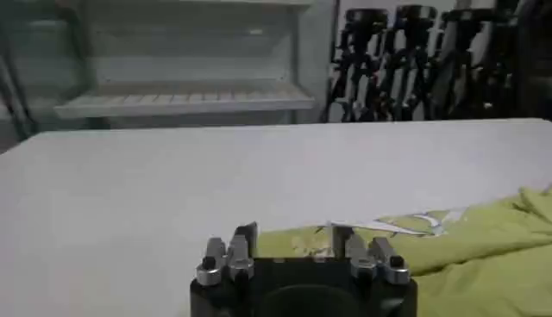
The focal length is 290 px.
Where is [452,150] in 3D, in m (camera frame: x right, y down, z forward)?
(0.333, -0.022, 0.537)

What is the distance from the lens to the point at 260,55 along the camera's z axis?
4.400ft

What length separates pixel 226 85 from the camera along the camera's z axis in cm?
126.0

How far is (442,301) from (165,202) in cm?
31.7

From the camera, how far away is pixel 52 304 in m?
0.233

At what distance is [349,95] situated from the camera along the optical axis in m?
1.248

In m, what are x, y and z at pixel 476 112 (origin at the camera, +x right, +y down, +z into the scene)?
(0.899, -0.224, 1.271)

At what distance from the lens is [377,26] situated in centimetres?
108.5

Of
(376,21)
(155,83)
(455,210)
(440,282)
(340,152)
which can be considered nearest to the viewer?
(440,282)

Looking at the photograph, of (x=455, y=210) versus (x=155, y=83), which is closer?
(x=455, y=210)

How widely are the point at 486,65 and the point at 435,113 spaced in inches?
11.96

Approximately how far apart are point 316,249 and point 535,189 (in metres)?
0.368

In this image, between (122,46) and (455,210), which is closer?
(455,210)

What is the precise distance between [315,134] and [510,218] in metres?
0.344

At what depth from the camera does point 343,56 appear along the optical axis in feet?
4.272

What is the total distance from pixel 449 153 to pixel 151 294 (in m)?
0.528

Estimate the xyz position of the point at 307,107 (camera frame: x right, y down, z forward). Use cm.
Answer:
(11.5, -20.7, 107.3)

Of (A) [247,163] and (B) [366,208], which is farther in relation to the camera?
(A) [247,163]

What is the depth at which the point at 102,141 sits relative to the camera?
1.734 ft

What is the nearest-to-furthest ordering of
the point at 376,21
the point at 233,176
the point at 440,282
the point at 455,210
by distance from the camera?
the point at 440,282
the point at 455,210
the point at 233,176
the point at 376,21

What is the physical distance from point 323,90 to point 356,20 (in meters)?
0.399

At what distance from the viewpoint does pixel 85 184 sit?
0.396m

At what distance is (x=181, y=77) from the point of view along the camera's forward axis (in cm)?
130.9
